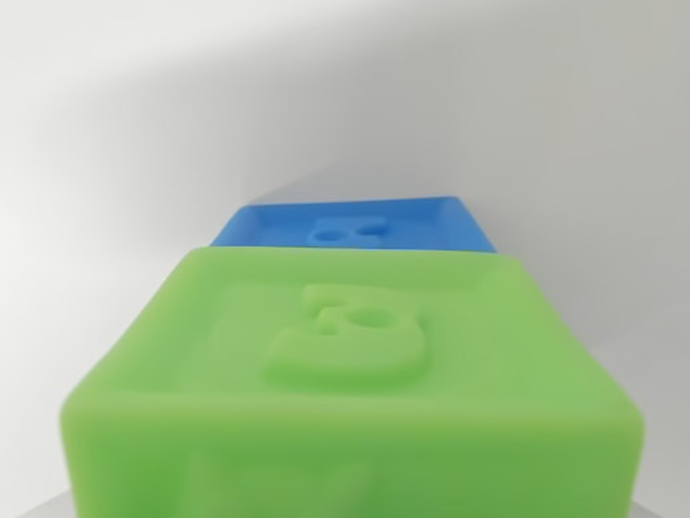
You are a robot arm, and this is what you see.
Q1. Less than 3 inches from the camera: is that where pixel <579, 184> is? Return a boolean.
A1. False

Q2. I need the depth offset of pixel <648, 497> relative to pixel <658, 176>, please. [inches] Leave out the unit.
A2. 1.0

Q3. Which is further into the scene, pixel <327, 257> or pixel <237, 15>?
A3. pixel <237, 15>

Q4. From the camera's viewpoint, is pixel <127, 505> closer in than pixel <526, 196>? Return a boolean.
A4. True

